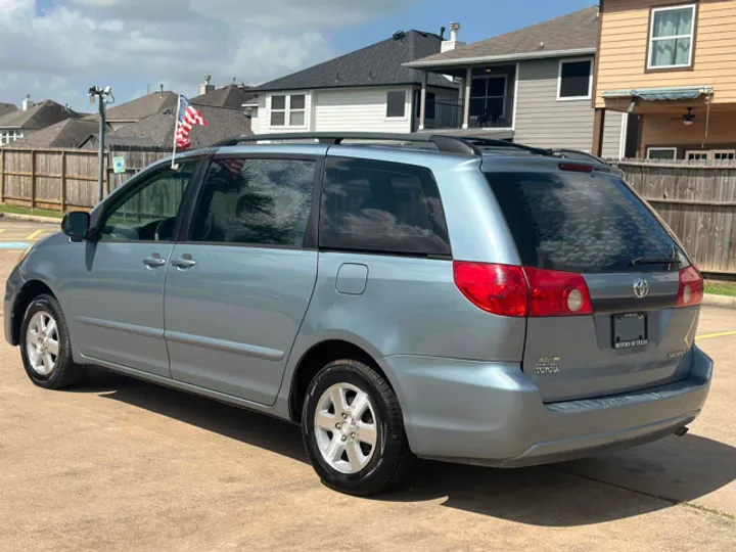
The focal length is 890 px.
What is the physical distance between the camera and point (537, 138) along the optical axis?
30.4 m

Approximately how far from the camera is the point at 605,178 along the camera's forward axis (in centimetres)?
478

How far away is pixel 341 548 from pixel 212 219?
2.30 metres

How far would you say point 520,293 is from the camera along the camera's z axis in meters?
3.96

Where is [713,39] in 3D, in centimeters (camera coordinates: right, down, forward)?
(804, -552, 2081)

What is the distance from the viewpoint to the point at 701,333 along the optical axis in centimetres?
1022

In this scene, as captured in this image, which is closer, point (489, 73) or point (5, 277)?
point (5, 277)

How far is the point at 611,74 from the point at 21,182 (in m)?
20.7

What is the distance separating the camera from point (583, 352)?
13.6ft

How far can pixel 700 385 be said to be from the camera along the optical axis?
474 centimetres

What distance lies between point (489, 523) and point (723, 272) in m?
12.4

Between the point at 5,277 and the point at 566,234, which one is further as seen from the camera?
the point at 5,277

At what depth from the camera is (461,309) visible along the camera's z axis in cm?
404

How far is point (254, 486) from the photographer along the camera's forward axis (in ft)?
15.1

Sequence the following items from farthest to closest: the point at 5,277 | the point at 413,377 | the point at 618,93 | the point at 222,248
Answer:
the point at 618,93 > the point at 5,277 > the point at 222,248 > the point at 413,377

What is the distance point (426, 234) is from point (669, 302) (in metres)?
1.30

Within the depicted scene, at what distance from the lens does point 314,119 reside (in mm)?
39062

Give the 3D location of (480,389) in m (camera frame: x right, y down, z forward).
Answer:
(0.50, 0.51, 3.97)

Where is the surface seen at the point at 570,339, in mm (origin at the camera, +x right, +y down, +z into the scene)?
(928, 292, 4082)

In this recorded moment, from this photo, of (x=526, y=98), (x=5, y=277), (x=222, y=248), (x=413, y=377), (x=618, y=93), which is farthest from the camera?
(x=526, y=98)

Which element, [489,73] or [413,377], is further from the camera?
[489,73]

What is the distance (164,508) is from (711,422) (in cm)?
393

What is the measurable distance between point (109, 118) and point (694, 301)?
7678 centimetres
